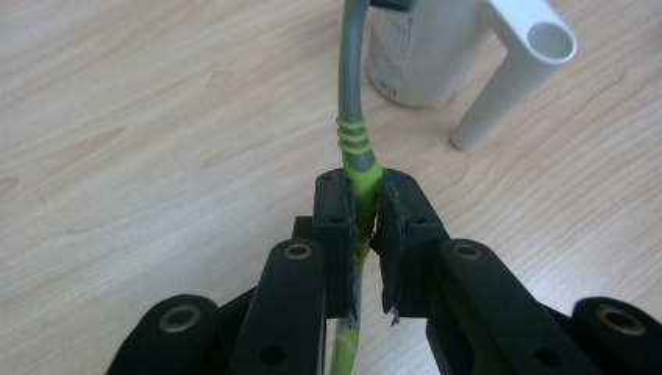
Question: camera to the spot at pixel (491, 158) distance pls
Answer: 230 mm

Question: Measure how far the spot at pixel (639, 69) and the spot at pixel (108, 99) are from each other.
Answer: 395 mm

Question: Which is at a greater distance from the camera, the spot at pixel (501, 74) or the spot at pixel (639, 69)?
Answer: the spot at pixel (639, 69)

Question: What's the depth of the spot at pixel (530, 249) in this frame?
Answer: 210 mm

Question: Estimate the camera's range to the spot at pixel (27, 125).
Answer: 225 mm

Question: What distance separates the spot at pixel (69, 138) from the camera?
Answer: 224 mm

